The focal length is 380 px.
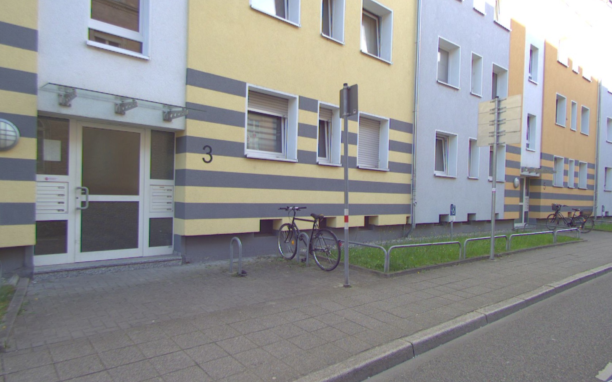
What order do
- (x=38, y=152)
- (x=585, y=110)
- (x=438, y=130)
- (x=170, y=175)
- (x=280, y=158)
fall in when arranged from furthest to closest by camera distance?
(x=585, y=110)
(x=438, y=130)
(x=280, y=158)
(x=170, y=175)
(x=38, y=152)

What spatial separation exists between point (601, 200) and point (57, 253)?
25561mm

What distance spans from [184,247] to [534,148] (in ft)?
49.9

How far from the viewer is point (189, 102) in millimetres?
6538

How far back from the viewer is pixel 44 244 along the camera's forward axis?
5579mm

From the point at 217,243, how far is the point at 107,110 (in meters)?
2.82

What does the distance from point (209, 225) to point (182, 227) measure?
1.52 feet

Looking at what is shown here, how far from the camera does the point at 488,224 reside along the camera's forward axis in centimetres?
1397

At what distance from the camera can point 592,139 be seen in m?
20.2

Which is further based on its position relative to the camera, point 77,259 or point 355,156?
point 355,156

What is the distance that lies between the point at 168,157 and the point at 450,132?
9121mm

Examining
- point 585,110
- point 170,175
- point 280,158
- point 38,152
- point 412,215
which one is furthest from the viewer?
point 585,110

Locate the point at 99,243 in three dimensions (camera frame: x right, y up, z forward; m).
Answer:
(-3.28, -0.81, 6.04)

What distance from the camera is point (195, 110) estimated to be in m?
6.51

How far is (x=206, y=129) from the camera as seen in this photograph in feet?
22.2

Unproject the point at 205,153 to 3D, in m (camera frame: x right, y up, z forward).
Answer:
(-1.78, 0.63, 6.77)

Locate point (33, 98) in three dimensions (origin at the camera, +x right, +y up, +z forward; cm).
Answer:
(-362, 118, 509)

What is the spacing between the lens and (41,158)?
5.54 meters

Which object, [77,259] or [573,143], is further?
[573,143]

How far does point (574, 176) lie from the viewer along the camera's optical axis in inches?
752

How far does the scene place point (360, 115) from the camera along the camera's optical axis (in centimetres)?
991

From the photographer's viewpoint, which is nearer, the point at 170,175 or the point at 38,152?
the point at 38,152

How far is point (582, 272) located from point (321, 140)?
602 centimetres
